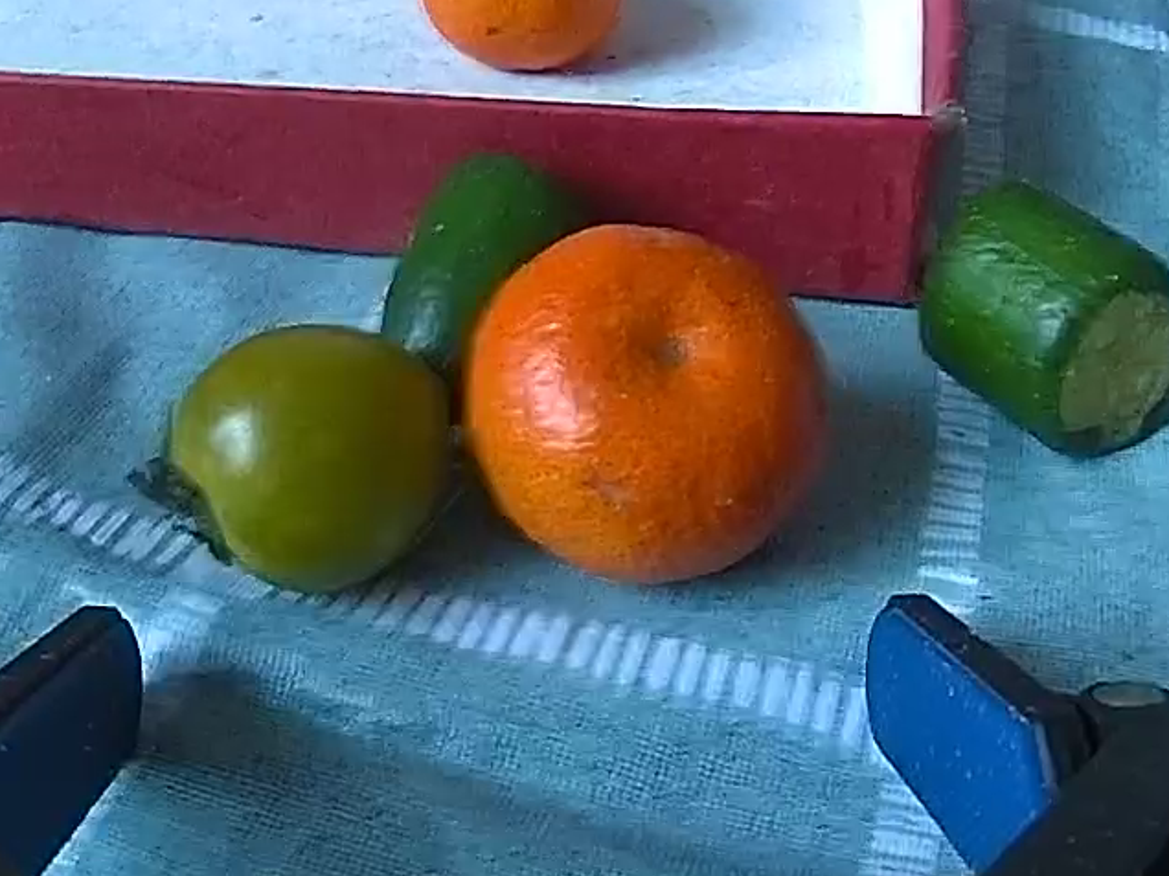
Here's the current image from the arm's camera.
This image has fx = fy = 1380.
(1) Suppose the picture is mirrored left-to-right. Is the orange @ (647, 390) then to the right or left of the green tomato @ (311, 439)?
Solution: Left
(2) If the robot finishes with the green tomato @ (311, 439) and moves on to the orange @ (647, 390), is its sideways motion in the image to the left or right?
Solution: Right
